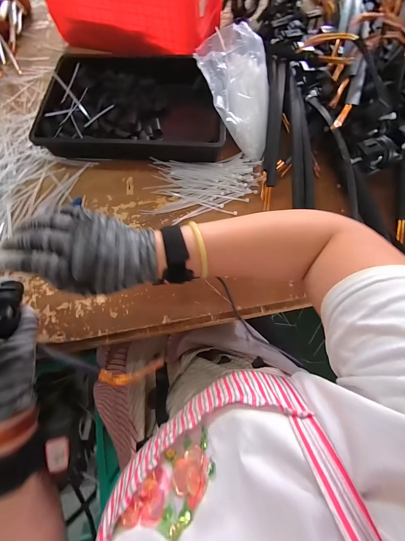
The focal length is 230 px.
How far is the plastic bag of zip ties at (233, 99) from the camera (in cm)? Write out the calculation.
Endpoints: (210, 36), (261, 159)
Real size ≈ 25.2 cm
Size in the image = √((261 − 210)² + (159 − 36)²) = 133 px
Distance from the camera = focal length × real size ÷ size in the image = 230 × 25.2 ÷ 133 = 43.6 cm
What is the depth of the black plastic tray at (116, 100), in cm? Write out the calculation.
Endpoints: (31, 126), (226, 132)
Real size ≈ 42.0 cm
Size in the image = √((226 − 31)² + (132 − 126)²) = 195 px
Distance from the camera = focal length × real size ÷ size in the image = 230 × 42.0 ÷ 195 = 49.5 cm
